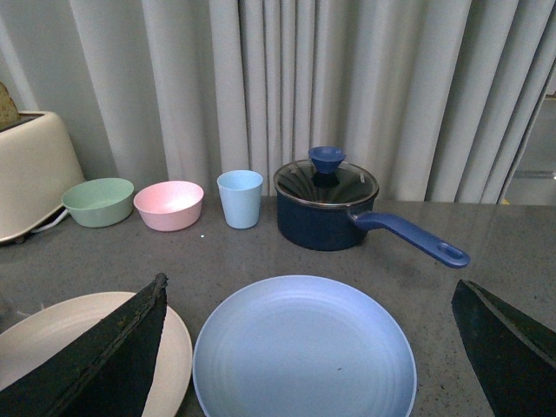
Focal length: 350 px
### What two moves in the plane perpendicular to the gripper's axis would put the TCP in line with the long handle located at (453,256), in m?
0.180 to the right, then 0.158 down

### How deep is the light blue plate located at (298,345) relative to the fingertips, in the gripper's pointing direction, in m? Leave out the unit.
0.184

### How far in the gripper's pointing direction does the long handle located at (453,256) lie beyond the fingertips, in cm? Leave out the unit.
22.4

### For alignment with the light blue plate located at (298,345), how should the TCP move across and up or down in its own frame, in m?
0.014 to the right, then 0.251 down

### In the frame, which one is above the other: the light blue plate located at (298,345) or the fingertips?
the fingertips

